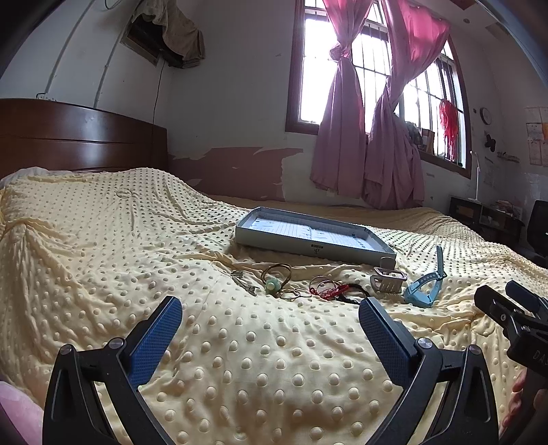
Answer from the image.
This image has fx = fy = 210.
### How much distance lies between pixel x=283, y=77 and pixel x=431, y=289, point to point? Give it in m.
roughly 1.51 meters

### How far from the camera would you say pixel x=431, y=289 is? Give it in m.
Estimated at 0.30 meters.

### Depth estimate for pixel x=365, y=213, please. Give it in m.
Depth: 1.23 meters.

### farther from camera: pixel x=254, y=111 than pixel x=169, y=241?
yes

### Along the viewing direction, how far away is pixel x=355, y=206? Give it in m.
I'd estimate 1.36 meters.

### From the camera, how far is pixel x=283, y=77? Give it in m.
Its depth is about 1.16 meters.

